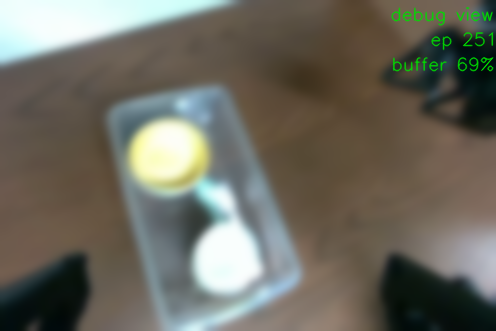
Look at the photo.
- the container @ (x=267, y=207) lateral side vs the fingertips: right
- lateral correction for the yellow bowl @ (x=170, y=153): left
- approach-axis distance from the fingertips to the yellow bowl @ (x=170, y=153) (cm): 36.8
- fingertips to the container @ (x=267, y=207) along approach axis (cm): 31.8
